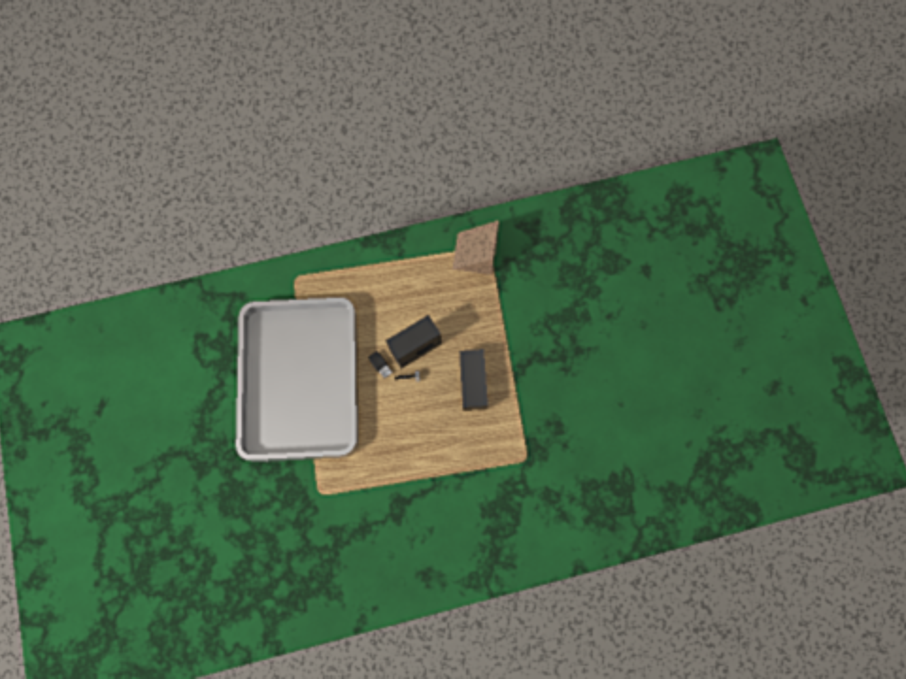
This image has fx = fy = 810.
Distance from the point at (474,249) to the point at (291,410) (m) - 0.32 m
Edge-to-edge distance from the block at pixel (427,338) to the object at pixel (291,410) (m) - 0.04 m
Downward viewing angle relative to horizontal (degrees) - 75°
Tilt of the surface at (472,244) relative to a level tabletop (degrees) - 49°
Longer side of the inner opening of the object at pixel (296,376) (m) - 0.19 m
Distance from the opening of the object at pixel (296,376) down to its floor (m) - 0.02 m
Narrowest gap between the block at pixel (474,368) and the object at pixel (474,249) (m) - 0.11 m
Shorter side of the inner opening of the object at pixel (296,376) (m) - 0.14 m
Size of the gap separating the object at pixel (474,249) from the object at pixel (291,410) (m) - 0.14 m
